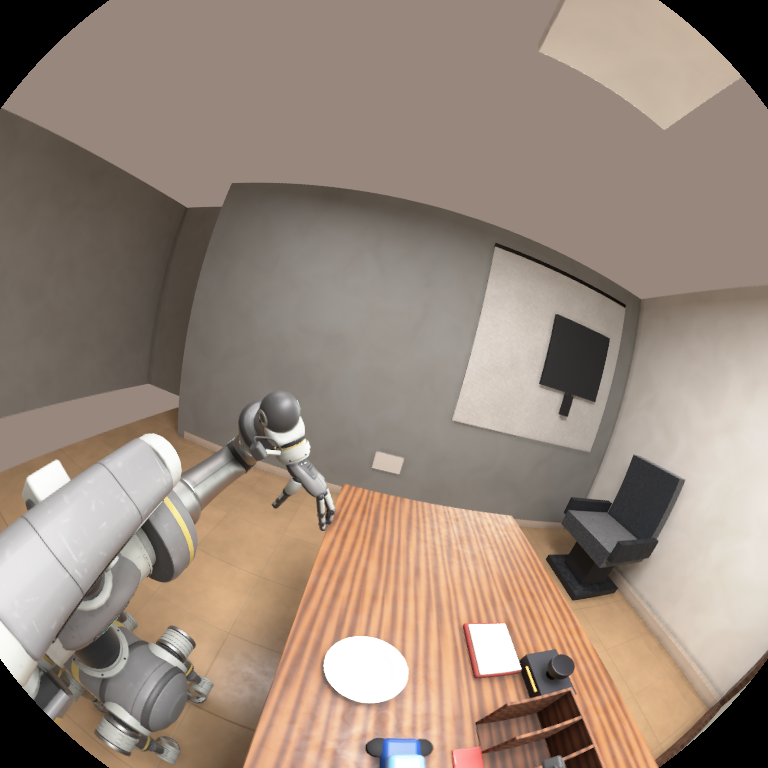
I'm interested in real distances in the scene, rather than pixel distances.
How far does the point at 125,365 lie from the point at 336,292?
3464 mm

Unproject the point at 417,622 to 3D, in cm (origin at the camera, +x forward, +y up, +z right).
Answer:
(54.7, -61.1, 8.6)

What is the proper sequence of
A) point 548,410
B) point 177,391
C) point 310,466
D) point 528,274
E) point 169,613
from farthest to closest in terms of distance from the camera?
point 177,391 → point 548,410 → point 528,274 → point 169,613 → point 310,466

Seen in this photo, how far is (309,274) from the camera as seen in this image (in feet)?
7.32

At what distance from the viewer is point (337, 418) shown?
238.6 centimetres

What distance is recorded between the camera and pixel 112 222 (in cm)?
191.6

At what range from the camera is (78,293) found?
1.80 m

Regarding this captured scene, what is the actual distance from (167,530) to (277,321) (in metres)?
2.23

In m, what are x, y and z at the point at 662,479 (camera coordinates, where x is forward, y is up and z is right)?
(1.386, -0.756, 2.203)

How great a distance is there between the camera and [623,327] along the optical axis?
2177 millimetres

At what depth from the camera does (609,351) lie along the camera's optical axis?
2.20m

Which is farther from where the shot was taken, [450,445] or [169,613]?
[450,445]

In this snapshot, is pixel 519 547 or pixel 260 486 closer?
pixel 519 547

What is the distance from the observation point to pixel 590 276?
6.987 ft

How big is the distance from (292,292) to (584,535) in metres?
3.10

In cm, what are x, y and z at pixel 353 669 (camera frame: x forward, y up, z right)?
(37.5, -59.2, -6.3)

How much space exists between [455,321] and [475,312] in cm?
19.2

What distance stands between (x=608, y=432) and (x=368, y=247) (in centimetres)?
300.1

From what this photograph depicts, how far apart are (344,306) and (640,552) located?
3075mm

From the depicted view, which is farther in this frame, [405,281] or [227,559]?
[405,281]

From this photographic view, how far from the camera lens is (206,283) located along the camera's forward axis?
2.26 metres

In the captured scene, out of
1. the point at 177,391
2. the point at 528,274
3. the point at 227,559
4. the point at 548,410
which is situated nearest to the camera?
the point at 227,559

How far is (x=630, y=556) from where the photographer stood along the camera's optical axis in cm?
121.1
